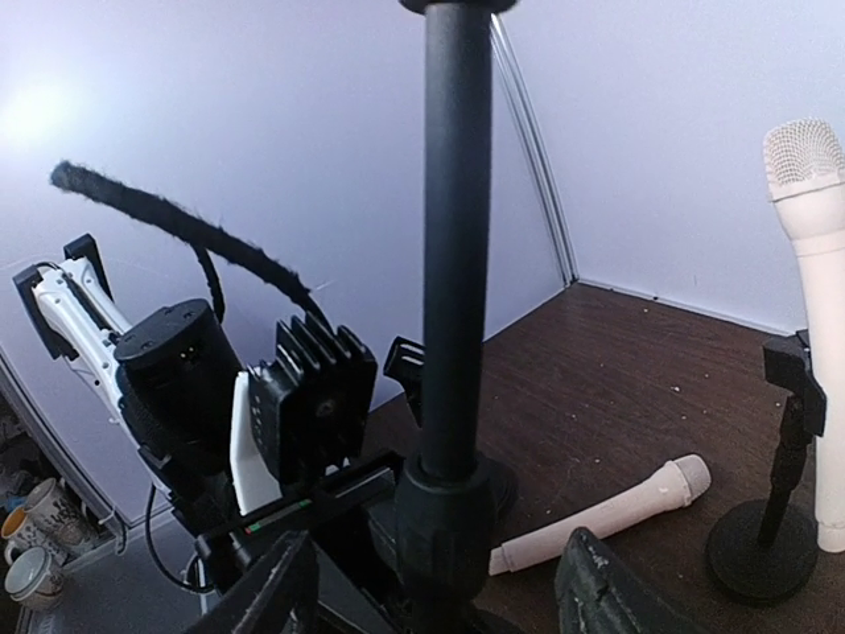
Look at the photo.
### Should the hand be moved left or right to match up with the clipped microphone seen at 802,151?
right

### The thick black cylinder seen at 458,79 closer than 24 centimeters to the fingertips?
Yes

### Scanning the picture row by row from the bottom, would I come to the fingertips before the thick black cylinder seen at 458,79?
Yes

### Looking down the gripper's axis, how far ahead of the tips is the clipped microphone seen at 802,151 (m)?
0.100

